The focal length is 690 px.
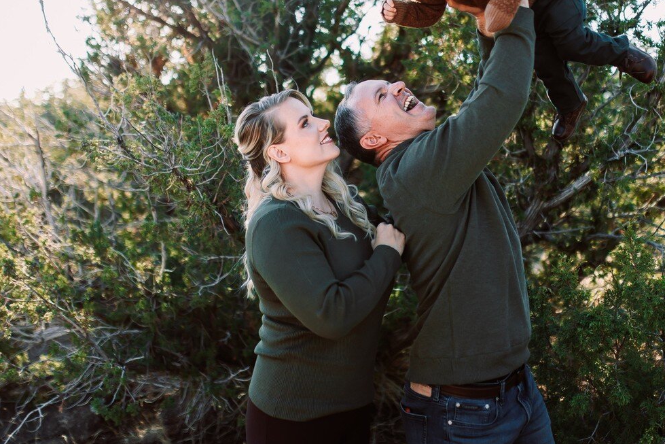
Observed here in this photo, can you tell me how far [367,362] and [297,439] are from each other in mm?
342

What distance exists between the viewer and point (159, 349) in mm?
4437

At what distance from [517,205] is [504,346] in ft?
8.57

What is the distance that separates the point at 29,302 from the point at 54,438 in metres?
1.54

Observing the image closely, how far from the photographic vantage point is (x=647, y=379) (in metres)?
3.01

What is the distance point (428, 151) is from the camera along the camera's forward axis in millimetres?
2041

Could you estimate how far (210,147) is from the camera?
3727 mm

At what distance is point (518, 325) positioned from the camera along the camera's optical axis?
2.20m

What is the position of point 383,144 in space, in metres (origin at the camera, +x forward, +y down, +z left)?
(2.38, -0.27, -0.18)

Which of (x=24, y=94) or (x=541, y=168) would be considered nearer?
(x=541, y=168)

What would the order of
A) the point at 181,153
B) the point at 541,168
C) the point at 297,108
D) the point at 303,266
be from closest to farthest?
the point at 303,266
the point at 297,108
the point at 181,153
the point at 541,168

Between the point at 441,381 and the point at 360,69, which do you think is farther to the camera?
the point at 360,69

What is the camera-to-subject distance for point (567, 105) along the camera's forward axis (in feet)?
9.27

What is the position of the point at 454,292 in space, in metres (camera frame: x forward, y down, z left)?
(2.14, 0.22, -0.38)

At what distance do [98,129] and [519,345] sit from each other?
10.5ft

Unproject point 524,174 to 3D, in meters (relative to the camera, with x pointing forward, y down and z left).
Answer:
(4.67, -0.33, -1.33)

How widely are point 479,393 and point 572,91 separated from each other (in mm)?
1352

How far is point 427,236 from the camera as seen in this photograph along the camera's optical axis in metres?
2.17

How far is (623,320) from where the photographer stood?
3.07 meters

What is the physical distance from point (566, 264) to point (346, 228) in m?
1.52

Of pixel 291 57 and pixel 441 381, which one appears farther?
pixel 291 57

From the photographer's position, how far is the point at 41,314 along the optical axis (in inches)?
169

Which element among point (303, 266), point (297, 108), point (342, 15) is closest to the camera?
point (303, 266)
